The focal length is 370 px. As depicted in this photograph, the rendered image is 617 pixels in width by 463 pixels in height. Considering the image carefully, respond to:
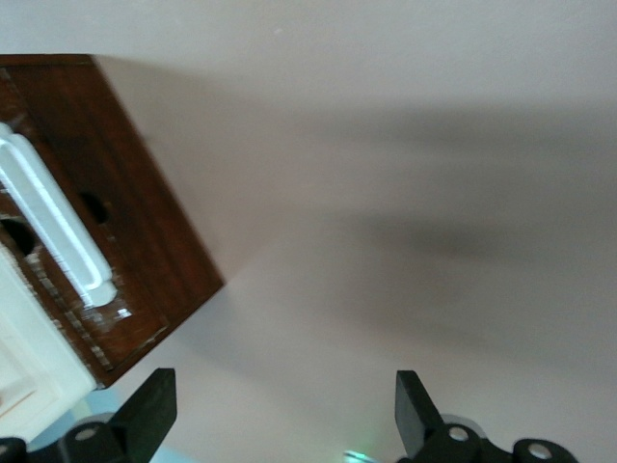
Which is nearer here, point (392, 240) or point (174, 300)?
point (392, 240)

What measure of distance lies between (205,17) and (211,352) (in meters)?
0.53

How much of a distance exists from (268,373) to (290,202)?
33.0 cm

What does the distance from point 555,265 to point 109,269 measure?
1.508 feet

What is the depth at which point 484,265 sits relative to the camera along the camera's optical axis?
1.235ft

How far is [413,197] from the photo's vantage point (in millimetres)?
375

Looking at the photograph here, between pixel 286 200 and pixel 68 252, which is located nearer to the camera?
pixel 68 252

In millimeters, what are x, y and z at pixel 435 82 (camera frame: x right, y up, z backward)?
(106, 133, -319)

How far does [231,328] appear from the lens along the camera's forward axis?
610 mm

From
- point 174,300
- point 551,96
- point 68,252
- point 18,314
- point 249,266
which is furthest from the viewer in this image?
point 249,266

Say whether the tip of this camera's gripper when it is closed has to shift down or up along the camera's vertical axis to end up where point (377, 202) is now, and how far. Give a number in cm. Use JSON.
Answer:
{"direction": "up", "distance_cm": 8.9}

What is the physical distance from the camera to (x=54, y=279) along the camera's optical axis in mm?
373

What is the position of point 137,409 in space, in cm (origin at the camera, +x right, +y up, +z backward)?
(-5.4, -5.3, -11.5)

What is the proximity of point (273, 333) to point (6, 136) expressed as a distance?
40.0 cm

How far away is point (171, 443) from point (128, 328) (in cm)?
70.3

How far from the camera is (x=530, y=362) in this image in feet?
1.32

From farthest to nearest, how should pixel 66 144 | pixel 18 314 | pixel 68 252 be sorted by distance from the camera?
pixel 66 144 > pixel 68 252 > pixel 18 314

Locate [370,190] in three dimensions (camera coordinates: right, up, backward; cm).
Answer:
(6.2, 4.9, -39.2)

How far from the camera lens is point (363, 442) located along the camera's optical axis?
1.969 feet

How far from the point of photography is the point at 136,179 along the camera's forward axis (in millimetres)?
474

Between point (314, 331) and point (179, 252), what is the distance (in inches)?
8.48

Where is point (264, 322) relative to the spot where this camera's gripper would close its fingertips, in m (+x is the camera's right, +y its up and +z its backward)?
(-0.059, -0.077, -0.404)

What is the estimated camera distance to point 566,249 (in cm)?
33.6

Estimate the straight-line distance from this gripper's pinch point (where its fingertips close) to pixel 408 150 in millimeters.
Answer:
257

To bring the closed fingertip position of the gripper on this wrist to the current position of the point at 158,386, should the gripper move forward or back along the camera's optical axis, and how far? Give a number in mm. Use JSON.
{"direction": "back", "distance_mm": 33}

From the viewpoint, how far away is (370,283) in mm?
448

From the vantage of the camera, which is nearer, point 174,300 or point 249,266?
point 174,300
